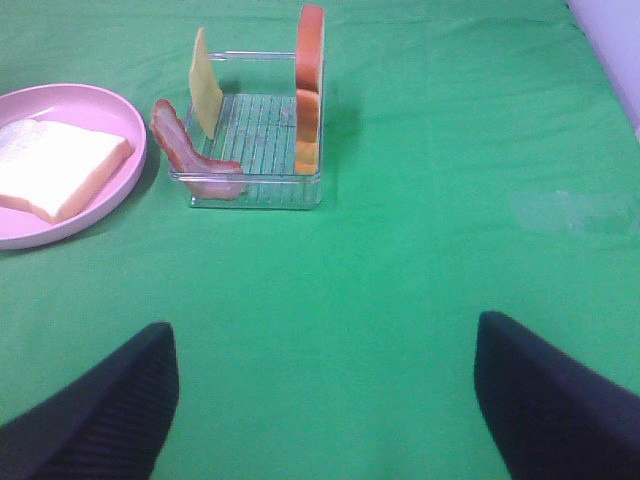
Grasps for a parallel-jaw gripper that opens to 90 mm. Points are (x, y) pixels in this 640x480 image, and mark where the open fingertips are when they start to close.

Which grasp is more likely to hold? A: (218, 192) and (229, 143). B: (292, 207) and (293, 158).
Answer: A

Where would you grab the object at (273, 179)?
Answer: [[214, 190], [229, 140]]

